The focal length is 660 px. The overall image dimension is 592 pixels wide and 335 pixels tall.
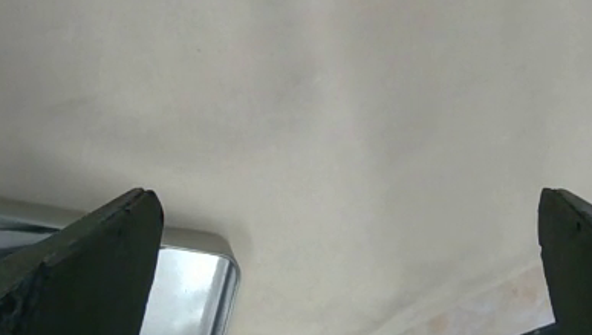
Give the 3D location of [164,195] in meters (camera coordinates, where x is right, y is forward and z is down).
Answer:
(-0.069, 0.358, 0.014)

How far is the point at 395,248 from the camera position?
1.311 feet

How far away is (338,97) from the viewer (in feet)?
1.205

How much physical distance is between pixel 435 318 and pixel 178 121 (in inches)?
8.05

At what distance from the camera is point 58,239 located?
4.59 inches

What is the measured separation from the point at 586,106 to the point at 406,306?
6.76 inches

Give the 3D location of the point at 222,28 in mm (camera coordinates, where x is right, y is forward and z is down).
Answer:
(-38, 343, -73)

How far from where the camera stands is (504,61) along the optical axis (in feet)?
1.271

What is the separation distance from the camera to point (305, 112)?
36.5 cm

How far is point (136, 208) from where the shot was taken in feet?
0.453

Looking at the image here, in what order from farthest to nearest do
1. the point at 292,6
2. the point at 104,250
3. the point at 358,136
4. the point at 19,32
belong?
the point at 358,136 → the point at 292,6 → the point at 19,32 → the point at 104,250

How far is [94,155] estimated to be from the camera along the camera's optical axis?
1.129 feet

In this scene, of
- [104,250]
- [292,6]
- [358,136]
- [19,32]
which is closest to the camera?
[104,250]

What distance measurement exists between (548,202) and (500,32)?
26.6cm

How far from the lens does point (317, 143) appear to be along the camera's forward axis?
37.1 centimetres

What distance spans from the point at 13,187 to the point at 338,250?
0.177 meters

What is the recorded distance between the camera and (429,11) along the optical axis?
0.368m

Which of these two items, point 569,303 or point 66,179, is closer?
point 569,303

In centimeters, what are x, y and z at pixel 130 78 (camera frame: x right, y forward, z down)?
(-8.3, 33.9, -4.5)

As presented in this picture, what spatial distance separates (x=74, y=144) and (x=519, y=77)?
256 millimetres

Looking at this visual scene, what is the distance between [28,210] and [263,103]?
0.422 ft

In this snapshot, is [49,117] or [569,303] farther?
[49,117]

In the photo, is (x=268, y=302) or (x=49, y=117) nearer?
(x=49, y=117)
